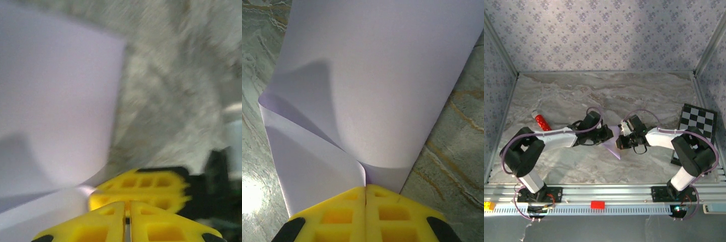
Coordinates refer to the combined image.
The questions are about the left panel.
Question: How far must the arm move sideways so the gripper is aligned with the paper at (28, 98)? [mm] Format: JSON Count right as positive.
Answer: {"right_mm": -51}

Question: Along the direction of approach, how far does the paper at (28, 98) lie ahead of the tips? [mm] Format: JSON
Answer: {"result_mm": 37}

